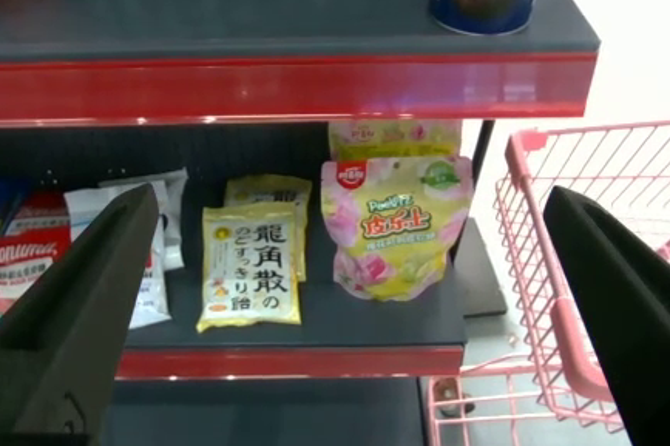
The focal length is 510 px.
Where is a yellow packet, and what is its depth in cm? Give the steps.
Location: (247, 232)
Endpoints: (204, 268), (292, 264)
Span in the image = sqrt((292 - 204)**2 + (268 - 264)**2) = 88 px
True span ~ 12.0 cm
Depth = focal length * true span / span in the image = 510 * 12.0 / 88 = 69.5 cm
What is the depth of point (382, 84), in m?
0.309
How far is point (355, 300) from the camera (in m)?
0.691
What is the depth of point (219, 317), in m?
0.651
